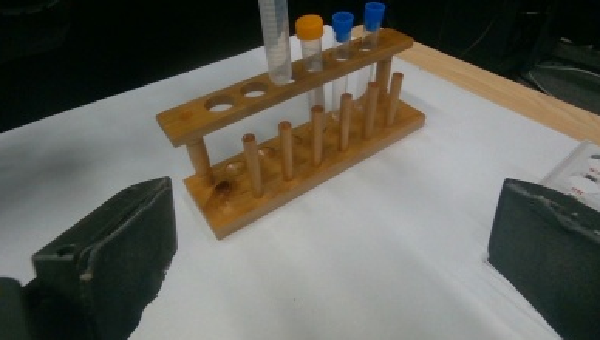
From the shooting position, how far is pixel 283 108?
1.281ft

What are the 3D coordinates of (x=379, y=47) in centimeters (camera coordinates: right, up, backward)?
(7.3, 11.3, -30.8)

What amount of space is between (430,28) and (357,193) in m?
1.404

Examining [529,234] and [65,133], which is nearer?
[529,234]

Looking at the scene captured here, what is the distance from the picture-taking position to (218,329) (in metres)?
0.215

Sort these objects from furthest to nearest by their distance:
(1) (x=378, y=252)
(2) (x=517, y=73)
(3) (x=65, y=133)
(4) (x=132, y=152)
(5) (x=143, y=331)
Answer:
(2) (x=517, y=73)
(3) (x=65, y=133)
(4) (x=132, y=152)
(1) (x=378, y=252)
(5) (x=143, y=331)

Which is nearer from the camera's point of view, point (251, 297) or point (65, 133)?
point (251, 297)

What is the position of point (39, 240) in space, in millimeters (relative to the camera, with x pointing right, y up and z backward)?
(-214, -58, -273)

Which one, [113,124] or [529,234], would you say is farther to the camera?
[113,124]

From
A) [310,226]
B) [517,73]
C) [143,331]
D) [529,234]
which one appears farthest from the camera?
[517,73]

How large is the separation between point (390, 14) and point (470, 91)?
4.161 feet

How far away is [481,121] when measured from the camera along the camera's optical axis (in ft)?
1.180

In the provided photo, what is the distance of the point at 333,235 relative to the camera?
0.867ft

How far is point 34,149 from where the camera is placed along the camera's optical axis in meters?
0.361

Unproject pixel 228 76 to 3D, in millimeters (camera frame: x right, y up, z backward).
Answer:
(-97, 127, -455)

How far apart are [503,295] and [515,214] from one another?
186 millimetres

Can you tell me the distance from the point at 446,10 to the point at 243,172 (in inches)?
55.35

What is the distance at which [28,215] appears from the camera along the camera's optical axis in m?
0.293

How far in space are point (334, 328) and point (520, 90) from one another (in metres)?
0.403

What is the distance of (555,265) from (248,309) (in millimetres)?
193

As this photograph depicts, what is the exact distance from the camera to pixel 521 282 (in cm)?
7.6

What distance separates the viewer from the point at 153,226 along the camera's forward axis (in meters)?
0.080

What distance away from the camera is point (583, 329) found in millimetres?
64
